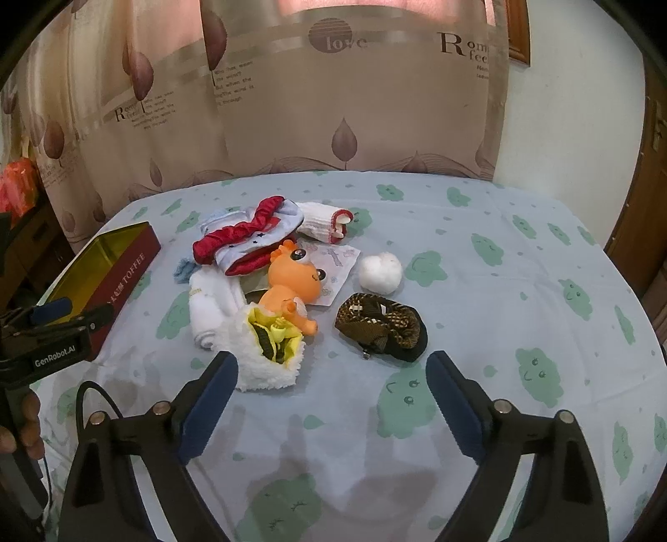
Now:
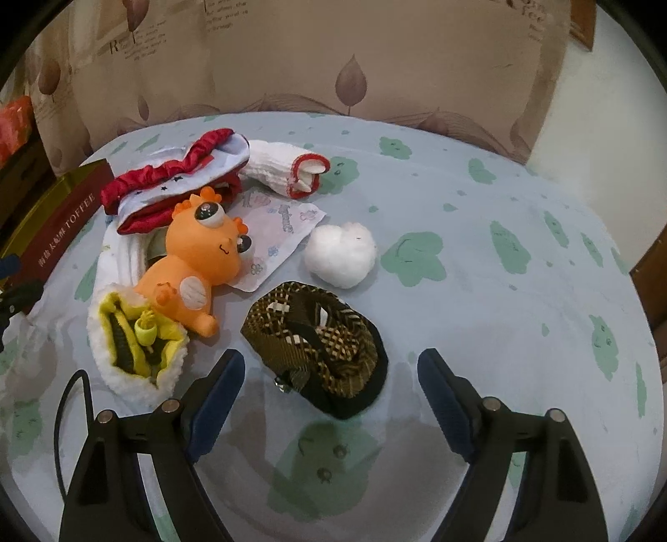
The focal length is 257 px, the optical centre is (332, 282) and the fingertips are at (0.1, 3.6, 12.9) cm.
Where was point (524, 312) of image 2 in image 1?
[506, 288]
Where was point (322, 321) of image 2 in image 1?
[383, 311]
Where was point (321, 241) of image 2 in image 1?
[370, 266]
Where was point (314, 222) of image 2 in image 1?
[355, 257]
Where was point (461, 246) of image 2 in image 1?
[455, 255]
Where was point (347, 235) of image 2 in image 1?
[384, 260]
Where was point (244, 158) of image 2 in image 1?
[301, 217]
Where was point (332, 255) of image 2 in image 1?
[379, 273]
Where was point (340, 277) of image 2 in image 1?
[386, 286]
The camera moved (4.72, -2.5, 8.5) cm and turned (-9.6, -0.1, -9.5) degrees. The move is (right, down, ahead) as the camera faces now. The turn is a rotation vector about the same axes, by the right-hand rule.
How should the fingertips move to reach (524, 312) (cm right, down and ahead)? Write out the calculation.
Match in image 1: (506, 288)
Lens distortion: significant, but it mostly cancels in the depth
Without the rotation = (506, 288) rotated by (9.6, 0.1, 9.5) degrees = (507, 274)
Shift in y = 274 - 312 = -38 px
Pixels from centre = 274 - 282 = -8 px
Depth = (focal length * move down - pixels from centre * move ahead) / shift = (257 * (-2.5) - (-8) * 8.5) / (-38) = (-642.5 - (-68)) / (-38) = -574.5 / (-38) = 15.1 cm
Right of the camera ≈ 14.2 cm
Down from the camera ≈ 2.2 cm
From the fingertips = (right, down, depth) - fingertips = (14.2, 2.2, 15.1) - (0.1, 3.6, 12.9) = (14.1, -1.4, 2.2) cm
Would the fingertips close on that exact spot? no
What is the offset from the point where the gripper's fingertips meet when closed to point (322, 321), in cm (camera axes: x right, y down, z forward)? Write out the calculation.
Match in image 1: (383, 311)
Lens distortion: small
Without the rotation = (383, 311) rotated by (9.6, 0.1, 9.5) degrees = (381, 276)
Shift in x = 381 - 322 = 59 px
Pixels from centre = 381 - 332 = 49 px
Depth = (focal length * move right - pixels from centre * move ahead) / shift = (257 * 4.72 - 49 * 8.5) / 59 = (1213.04 - 416.5) / 59 = 796.54 / 59 = 13.5 cm
Right of the camera = (x - centre x) * depth / focal length = (322 - 332) * 13.5 / 257 = -0.5 cm
Down from the camera = (y - centre y) * depth / focal length = (321 - 282) * 13.5 / 257 = 2.0 cm
From the fingertips = (right, down, depth) - fingertips = (-0.5, 2.0, 13.5) - (0.1, 3.6, 12.9) = (-0.6, -1.6, 0.6) cm
Would the fingertips close on that exact spot? maybe
